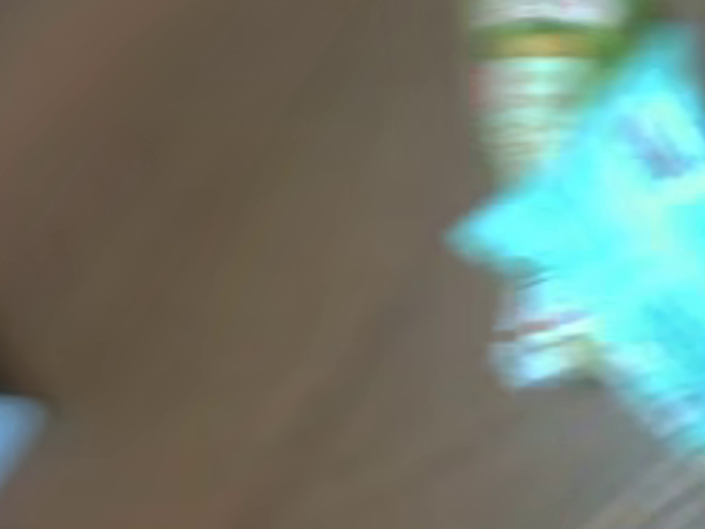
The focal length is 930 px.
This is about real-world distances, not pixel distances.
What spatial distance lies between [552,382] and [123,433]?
0.686 ft

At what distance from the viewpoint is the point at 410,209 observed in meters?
0.381

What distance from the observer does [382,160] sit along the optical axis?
15.37 inches

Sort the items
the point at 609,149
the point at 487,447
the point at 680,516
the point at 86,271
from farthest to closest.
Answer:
the point at 86,271
the point at 487,447
the point at 680,516
the point at 609,149

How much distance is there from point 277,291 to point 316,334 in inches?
1.08

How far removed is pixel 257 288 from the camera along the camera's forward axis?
41.7cm

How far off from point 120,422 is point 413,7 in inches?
9.00

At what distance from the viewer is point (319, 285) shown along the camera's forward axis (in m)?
0.400

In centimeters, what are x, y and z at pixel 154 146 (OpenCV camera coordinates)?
(-8.7, -5.4, 45.5)

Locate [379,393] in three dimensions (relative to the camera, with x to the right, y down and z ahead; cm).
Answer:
(1.2, 5.3, 38.0)

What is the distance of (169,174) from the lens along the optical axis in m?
0.449

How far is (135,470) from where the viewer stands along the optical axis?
44.2 centimetres

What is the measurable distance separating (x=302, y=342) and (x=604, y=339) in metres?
0.166

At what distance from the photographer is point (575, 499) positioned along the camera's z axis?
331 millimetres

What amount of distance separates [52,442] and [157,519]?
0.235ft

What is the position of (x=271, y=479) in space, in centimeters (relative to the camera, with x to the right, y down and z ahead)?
(-3.3, 9.1, 40.4)

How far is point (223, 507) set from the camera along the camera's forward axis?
415 millimetres

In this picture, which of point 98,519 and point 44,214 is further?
point 44,214

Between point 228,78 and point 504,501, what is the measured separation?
0.225 meters

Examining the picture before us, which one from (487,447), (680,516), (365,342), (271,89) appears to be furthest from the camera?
(271,89)

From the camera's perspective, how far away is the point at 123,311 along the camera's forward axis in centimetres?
45.5

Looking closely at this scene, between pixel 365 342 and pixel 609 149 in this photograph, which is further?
pixel 365 342

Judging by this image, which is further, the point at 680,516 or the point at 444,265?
the point at 444,265
